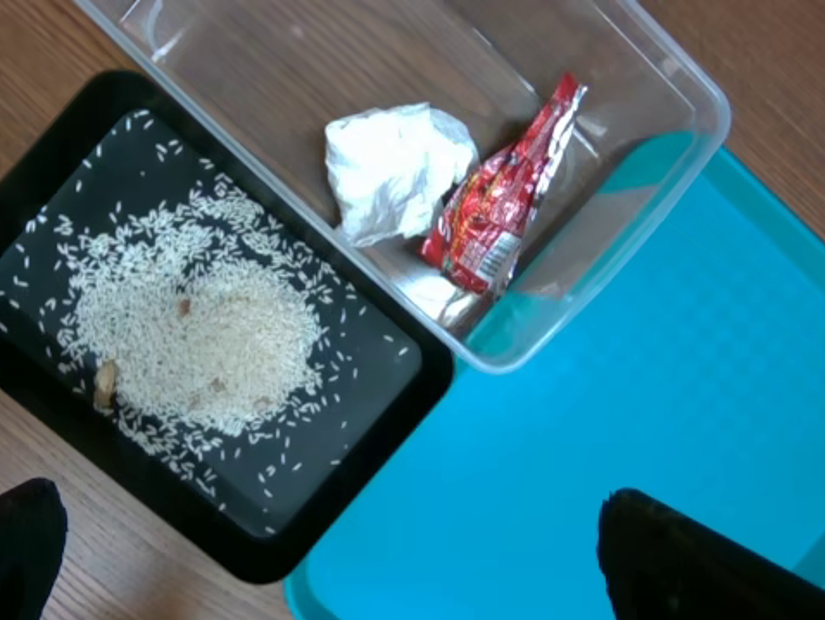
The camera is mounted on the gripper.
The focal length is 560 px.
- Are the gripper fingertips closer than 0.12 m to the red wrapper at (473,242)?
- nope
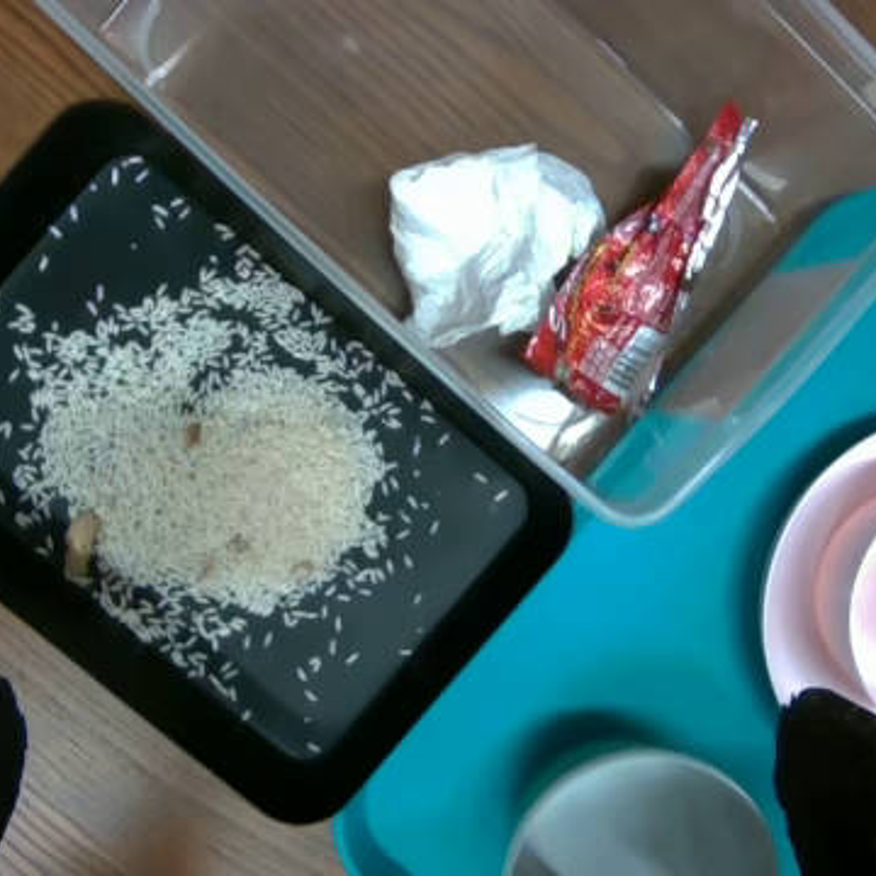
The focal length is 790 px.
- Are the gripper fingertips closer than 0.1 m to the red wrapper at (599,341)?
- nope
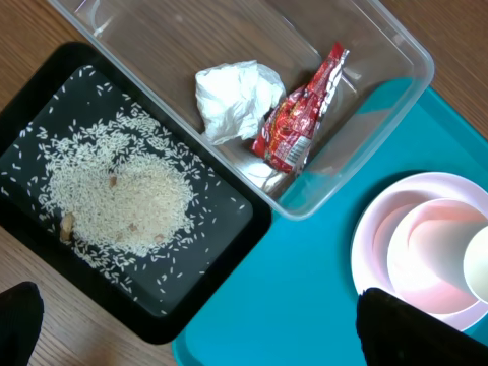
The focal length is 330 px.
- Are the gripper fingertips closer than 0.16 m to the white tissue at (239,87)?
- nope
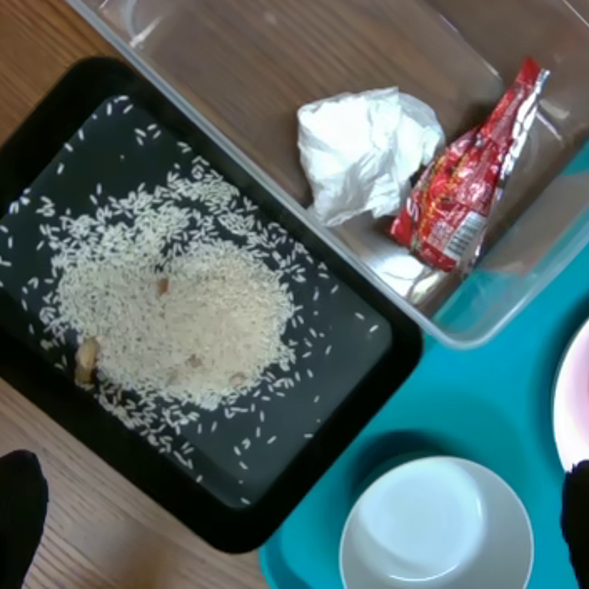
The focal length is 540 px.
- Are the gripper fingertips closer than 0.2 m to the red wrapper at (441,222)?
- nope
